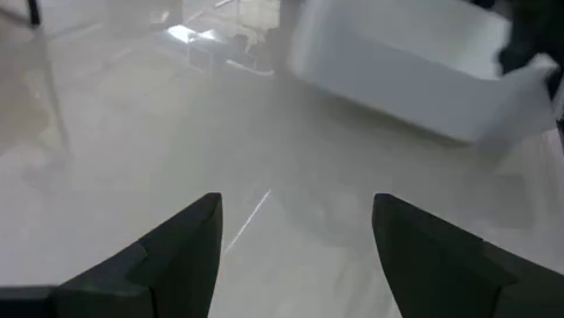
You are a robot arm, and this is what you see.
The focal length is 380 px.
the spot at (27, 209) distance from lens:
23cm
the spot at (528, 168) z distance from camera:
38cm
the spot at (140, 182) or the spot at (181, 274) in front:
The spot at (181, 274)
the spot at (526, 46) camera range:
32cm
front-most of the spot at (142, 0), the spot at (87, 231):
The spot at (87, 231)
